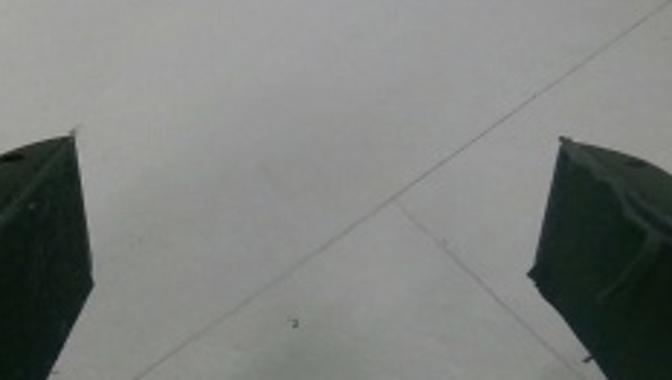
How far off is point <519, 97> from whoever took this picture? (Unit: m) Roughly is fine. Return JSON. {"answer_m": 0.18}
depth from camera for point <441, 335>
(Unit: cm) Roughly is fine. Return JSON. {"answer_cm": 14}
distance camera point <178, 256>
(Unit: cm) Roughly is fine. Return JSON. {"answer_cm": 16}
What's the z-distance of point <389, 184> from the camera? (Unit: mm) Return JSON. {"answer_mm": 169}
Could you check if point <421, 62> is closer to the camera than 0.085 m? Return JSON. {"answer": false}
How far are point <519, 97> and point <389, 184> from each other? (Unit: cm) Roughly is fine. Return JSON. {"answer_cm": 5}
